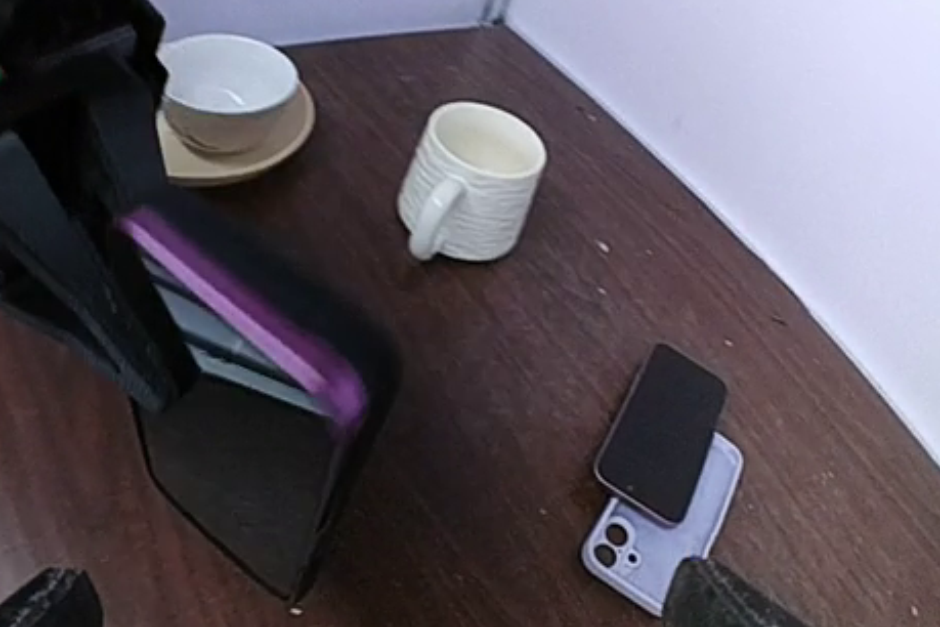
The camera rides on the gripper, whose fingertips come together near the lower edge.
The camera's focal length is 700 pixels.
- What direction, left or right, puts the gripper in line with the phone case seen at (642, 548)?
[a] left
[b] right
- b
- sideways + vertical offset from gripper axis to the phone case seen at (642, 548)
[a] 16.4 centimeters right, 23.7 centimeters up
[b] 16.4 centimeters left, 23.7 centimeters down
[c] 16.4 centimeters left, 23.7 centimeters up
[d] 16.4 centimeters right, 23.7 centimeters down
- d
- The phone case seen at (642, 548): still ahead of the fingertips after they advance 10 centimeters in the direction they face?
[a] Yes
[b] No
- a
